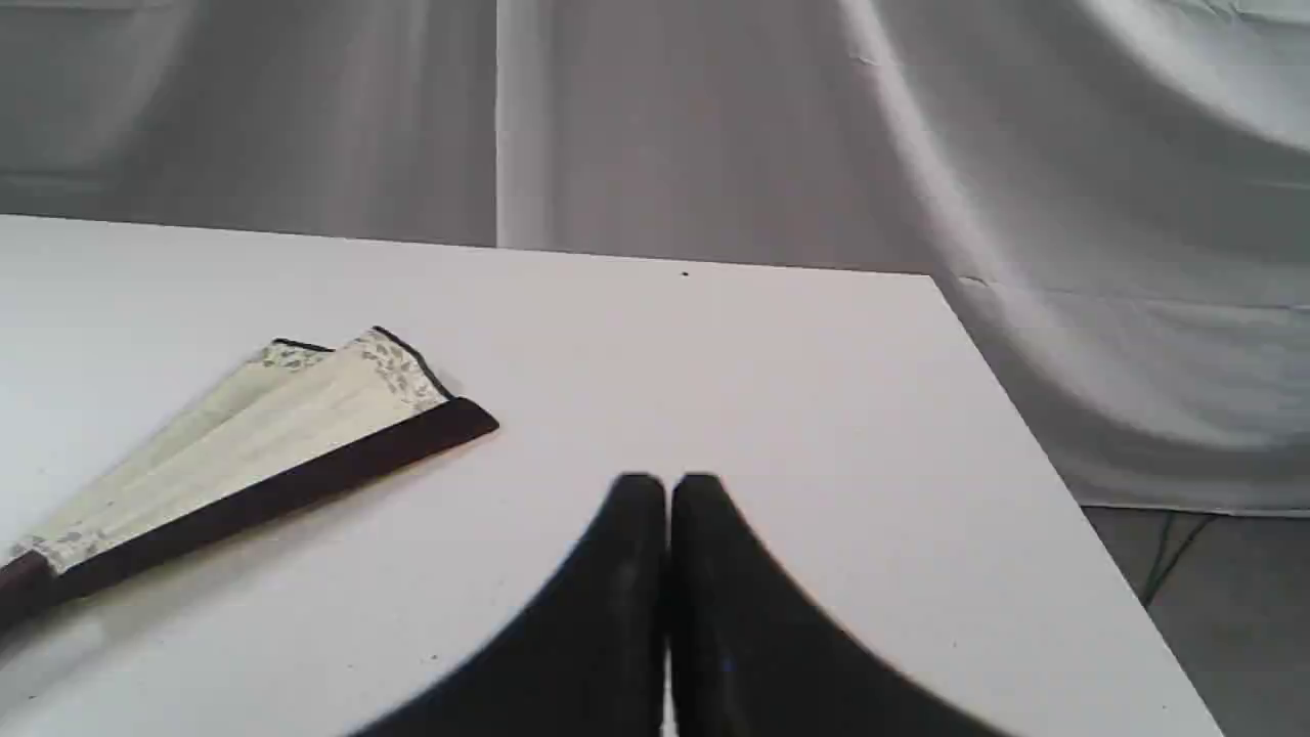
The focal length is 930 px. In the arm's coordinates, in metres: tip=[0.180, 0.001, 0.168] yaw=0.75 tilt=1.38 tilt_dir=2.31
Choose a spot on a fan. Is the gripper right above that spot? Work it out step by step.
Fan: at (261, 415)
Where the gripper would land: below the picture
Offset right in the picture ≈ -0.181 m
Offset up in the picture ≈ 0.289 m
Picture right, in the arm's axes = (cos(yaw), sin(yaw)) = (cos(0.75), sin(0.75)) = (0.732, 0.682)
Picture up, in the arm's axes = (-sin(yaw), cos(yaw)) = (-0.682, 0.732)
Move = offset right × picture right + offset up × picture up = -0.181 × (0.732, 0.682) + 0.289 × (-0.682, 0.732) = (-0.330, 0.088) m
Goal = tip + move = (0.180, 0.001) + (-0.330, 0.088) = (-0.150, 0.089) m
Length of the move = √((-0.330)² + 0.088²) = 0.342 m
Lined up (within 0.02 m)? 0.342 ≥ 0.02, so no
